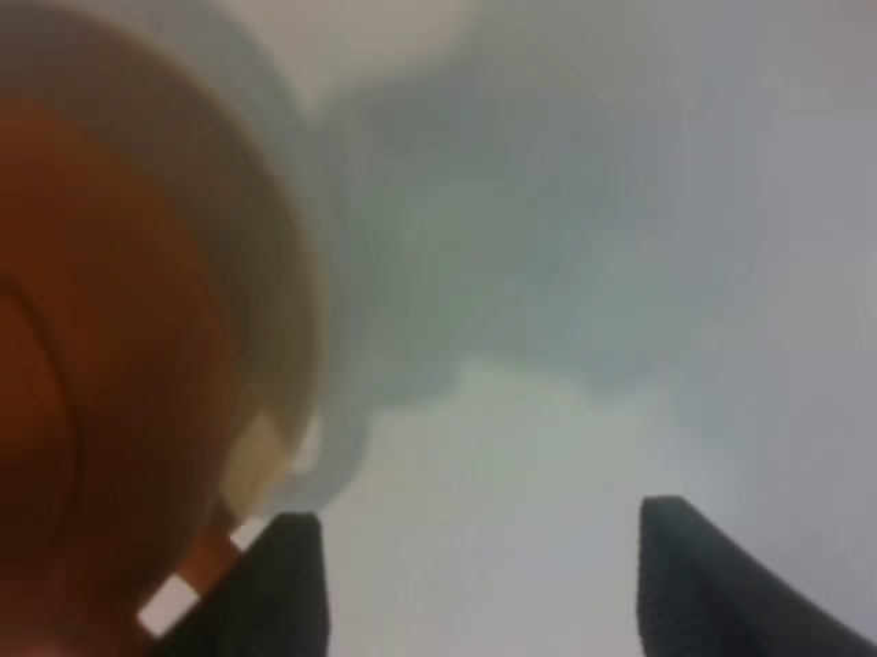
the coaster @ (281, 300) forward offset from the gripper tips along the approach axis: 5 centimetres.
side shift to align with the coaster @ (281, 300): 3 centimetres to the left.
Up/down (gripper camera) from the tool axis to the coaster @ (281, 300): Up.
